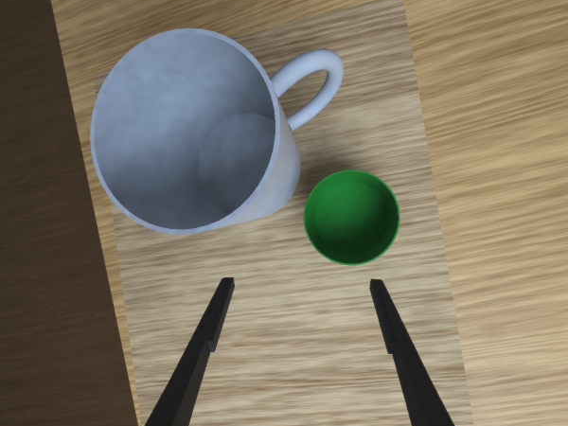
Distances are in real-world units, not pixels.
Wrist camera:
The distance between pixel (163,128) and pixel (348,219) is 14.1 cm.
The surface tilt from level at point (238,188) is 0°.
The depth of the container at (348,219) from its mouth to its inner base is 3.8 cm.
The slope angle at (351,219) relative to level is 0°.
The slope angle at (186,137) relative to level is 86°.
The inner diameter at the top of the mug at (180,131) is 9.5 cm.
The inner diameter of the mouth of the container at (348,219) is 5.7 cm.
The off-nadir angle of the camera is 13°.
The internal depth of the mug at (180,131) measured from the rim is 9.4 cm.
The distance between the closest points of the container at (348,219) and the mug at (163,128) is 1.5 cm.
